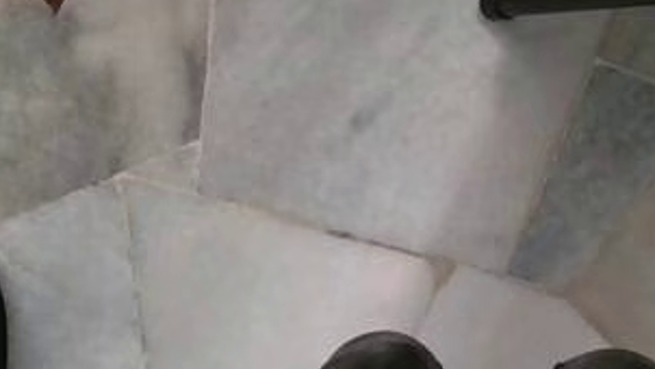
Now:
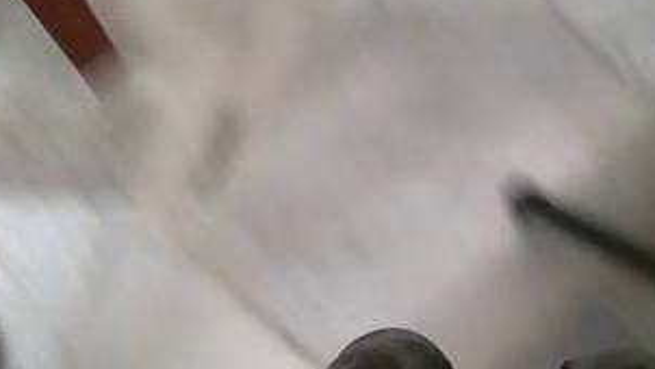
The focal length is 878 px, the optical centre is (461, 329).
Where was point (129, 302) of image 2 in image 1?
[175, 261]
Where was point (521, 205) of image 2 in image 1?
[496, 7]
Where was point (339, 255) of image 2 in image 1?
[347, 133]
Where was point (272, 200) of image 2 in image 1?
[262, 110]
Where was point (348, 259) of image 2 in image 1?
[356, 134]
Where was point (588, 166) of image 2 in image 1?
out of view
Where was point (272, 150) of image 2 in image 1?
[241, 63]
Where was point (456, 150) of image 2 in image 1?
out of view
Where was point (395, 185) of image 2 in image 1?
[370, 44]
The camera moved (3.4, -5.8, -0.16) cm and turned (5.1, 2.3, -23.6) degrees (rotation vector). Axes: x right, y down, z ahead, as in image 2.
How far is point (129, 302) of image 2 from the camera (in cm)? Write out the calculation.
Same point in image 1: (175, 261)
Lens distortion: small
With the camera's turn undone = (175, 261) rotated by (-5.1, -2.3, 23.6) degrees = (175, 220)
Shift in y = 220 - 302 = -82 px
Pixels from centre = 220 - 329 = -109 px
Depth = (focal length × move down - pixels from centre × move ahead) / shift = (878 × (-5.8) - (-109) × (-0.16)) / (-82) = (-5092.4 - 17.44) / (-82) = -5109.84 / (-82) = 62.3 cm
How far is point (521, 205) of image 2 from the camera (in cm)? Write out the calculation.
Same point in image 1: (496, 7)
Lens distortion: small
With the camera's turn undone = (496, 7) rotated by (-5.1, -2.3, 23.6) degrees = (568, 124)
Shift in y = 124 - 205 = -81 px
Pixels from centre = 124 - 329 = -205 px
Depth = (focal length × move down - pixels from centre × move ahead) / shift = (878 × (-5.8) - (-205) × (-0.16)) / (-81) = (-5092.4 - 32.8) / (-81) = -5125.2 / (-81) = 63.3 cm
